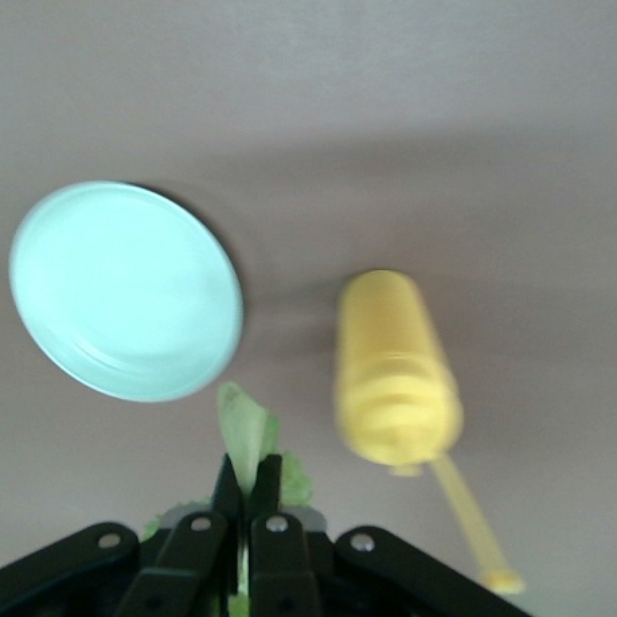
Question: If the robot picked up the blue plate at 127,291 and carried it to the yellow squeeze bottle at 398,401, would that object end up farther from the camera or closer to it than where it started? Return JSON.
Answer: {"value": "closer"}

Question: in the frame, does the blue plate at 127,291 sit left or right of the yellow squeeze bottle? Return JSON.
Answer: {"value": "left"}

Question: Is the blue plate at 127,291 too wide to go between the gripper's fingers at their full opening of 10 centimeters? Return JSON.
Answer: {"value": true}

